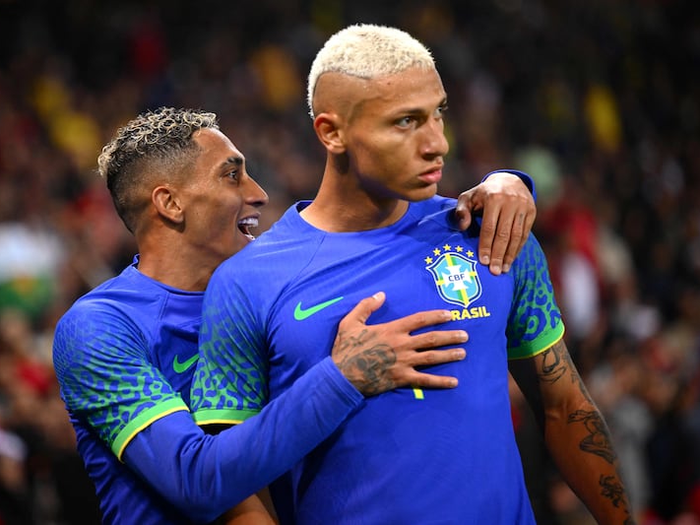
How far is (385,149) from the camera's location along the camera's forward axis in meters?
5.52

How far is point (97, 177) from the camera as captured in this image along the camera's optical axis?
1842 cm

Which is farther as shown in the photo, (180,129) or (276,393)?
(180,129)

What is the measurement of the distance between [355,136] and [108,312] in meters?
1.00

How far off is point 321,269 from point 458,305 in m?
0.37

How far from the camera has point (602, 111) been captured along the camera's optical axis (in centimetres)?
2752

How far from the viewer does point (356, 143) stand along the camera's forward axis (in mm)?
5617

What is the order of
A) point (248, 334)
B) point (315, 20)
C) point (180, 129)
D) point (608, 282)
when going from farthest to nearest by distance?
point (315, 20)
point (608, 282)
point (180, 129)
point (248, 334)

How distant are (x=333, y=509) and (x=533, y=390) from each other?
3.42ft

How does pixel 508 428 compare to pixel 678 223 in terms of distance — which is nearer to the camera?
pixel 508 428

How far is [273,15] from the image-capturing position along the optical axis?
25.1 metres

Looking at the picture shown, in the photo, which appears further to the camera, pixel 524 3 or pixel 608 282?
pixel 524 3

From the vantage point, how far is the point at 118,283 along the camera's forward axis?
652cm

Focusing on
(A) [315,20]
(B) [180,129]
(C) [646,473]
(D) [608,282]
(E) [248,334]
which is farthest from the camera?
(A) [315,20]

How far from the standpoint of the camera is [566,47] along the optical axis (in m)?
28.6

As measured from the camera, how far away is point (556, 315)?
6063 mm

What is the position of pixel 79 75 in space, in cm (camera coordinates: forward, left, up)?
(2176, 275, 190)

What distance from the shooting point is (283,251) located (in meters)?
5.70

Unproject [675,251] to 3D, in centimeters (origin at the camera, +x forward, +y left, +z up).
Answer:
(2282, -347, 12)

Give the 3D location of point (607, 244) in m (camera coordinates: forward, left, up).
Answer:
(22.55, -2.72, 0.19)

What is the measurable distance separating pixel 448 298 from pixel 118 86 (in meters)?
16.0

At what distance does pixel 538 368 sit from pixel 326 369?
1003 millimetres

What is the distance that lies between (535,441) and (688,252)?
11.4 metres
